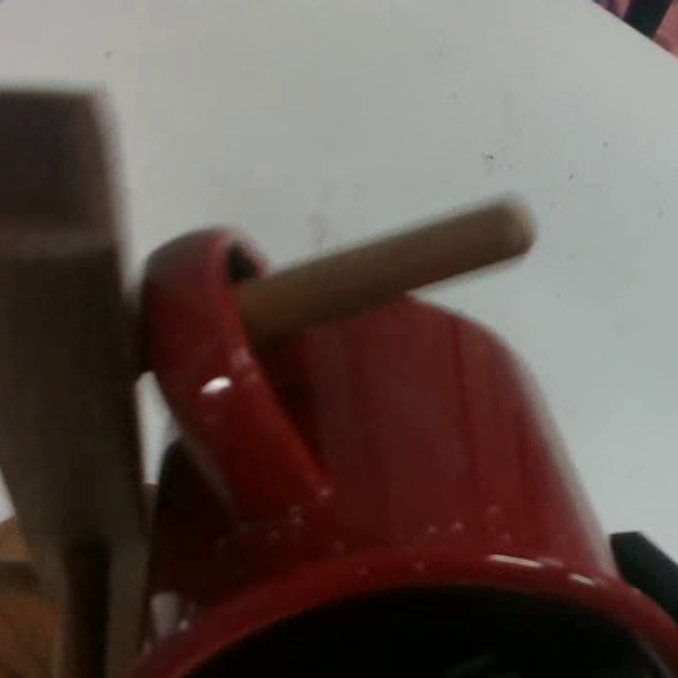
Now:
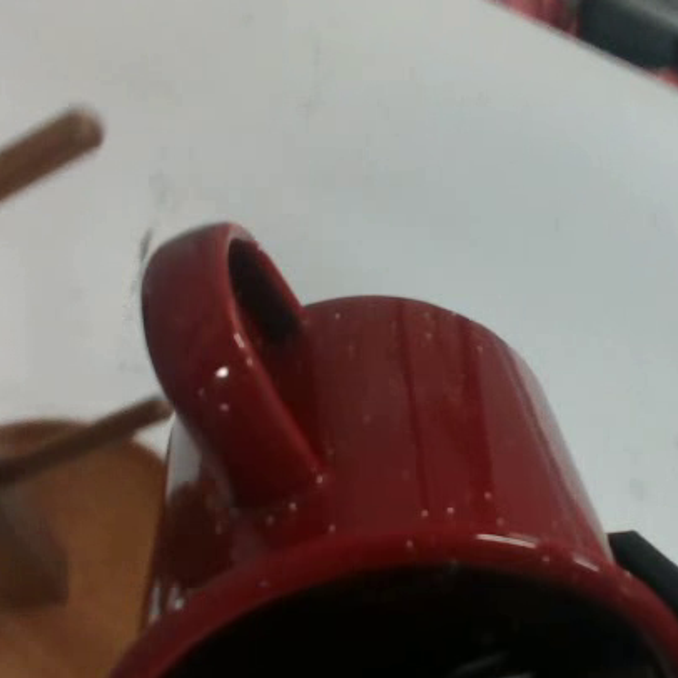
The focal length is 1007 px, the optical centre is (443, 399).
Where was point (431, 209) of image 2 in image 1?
[612, 295]
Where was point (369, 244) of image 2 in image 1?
[539, 325]
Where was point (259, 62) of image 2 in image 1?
[445, 104]
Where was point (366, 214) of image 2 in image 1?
[539, 290]
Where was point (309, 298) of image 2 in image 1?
hidden
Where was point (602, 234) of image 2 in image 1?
out of view
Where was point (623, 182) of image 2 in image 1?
out of view
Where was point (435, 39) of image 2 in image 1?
[637, 105]
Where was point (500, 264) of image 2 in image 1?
out of view
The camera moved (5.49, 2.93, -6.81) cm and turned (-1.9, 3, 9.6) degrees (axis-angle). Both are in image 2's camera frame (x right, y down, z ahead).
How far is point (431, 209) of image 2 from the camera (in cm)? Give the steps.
Match in image 1: (612, 295)
Lens distortion: small
Corrected for the turn = (612, 295) rotated by (1.9, -3, -9.6) degrees = (537, 240)
Disparity in x = 537 - 431 = 106 px
Pixels from centre = 537 - 443 = 94 px
Depth = (focal length * move right - pixels from centre * move ahead) / disparity = (1007 * 5.49 - 94 * (-6.81)) / 106 = (5528.43 - (-640.14)) / 106 = 6168.57 / 106 = 58.2 cm
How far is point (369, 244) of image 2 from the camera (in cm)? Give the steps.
Match in image 1: (539, 325)
Lens distortion: small
Corrected for the turn = (539, 325) rotated by (1.9, -3, -9.6) degrees = (470, 281)
Disparity in x = 470 - 369 = 101 px
Pixels from centre = 470 - 443 = 27 px
Depth = (focal length * move right - pixels from centre * move ahead) / disparity = (1007 * 5.49 - 27 * (-6.81)) / 101 = (5528.43 - (-183.87)) / 101 = 5712.3 / 101 = 56.6 cm
